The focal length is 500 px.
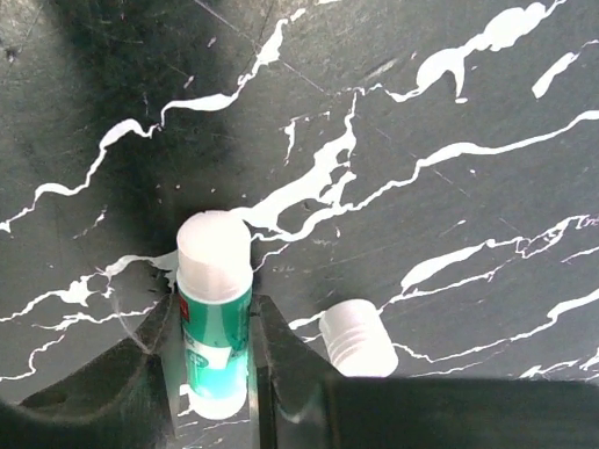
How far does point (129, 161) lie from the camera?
11.1cm

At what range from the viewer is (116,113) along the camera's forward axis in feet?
0.338

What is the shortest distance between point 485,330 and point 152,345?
0.146m

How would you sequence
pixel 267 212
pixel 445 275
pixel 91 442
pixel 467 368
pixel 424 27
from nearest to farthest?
pixel 91 442 < pixel 424 27 < pixel 267 212 < pixel 445 275 < pixel 467 368

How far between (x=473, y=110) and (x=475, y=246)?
0.169 feet

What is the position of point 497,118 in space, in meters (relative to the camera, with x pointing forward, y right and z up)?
(0.131, 0.048, 0.026)

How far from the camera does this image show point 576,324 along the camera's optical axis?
214mm

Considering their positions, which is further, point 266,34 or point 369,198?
point 369,198

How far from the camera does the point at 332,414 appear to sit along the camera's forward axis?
0.032 meters

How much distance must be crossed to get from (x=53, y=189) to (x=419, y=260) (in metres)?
0.108

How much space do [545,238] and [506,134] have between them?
0.166 ft

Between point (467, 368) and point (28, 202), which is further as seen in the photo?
point (467, 368)

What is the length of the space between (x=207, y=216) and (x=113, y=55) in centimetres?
4.5

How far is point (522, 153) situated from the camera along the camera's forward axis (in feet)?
0.462

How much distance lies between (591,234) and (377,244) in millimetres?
75

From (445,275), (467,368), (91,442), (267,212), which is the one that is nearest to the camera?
(91,442)

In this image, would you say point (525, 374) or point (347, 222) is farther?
point (525, 374)

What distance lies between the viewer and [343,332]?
161 millimetres

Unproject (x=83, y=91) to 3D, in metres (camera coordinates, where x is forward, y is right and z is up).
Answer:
(0.098, -0.044, 0.027)

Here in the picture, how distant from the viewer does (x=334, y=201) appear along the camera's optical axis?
0.444ft

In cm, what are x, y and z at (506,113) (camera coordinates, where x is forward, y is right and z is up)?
(13.0, 5.0, 2.7)

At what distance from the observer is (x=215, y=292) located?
11.8cm

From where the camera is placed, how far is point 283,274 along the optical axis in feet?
0.492
